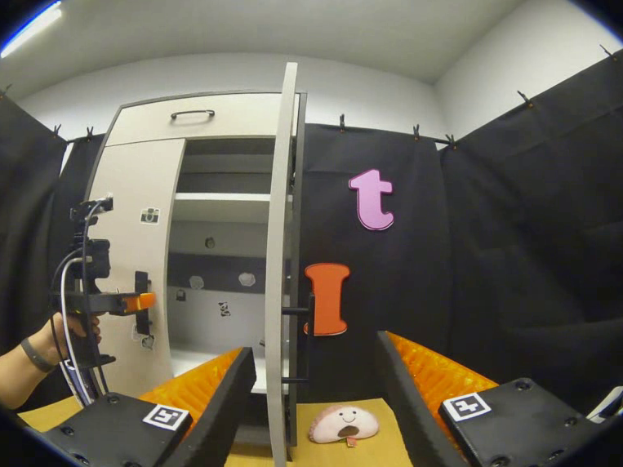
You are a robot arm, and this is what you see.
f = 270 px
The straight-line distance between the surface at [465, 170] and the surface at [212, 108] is 106.5 centimeters.
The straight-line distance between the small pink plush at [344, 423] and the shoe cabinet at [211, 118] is 102.0 centimeters.
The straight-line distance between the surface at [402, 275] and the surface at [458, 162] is 67.7 centimeters.
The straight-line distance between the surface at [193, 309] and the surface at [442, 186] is 117.8 centimeters.
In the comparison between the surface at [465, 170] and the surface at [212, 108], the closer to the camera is the surface at [212, 108].
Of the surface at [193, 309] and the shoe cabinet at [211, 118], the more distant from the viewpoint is the surface at [193, 309].
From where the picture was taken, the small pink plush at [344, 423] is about 57.4 centimeters away.
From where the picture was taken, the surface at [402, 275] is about 100.9 centimeters away.
